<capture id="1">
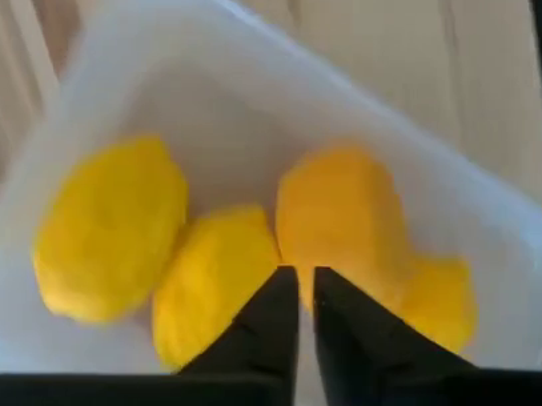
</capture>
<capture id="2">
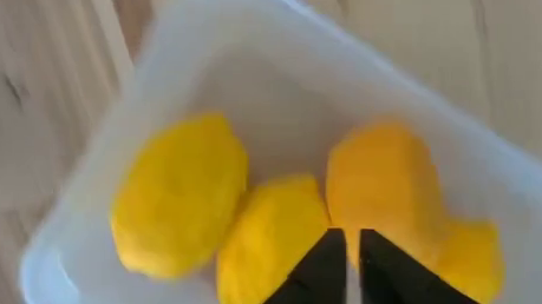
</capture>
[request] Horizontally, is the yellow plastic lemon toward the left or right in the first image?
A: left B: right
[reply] A
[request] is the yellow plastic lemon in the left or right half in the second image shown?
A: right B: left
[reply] B
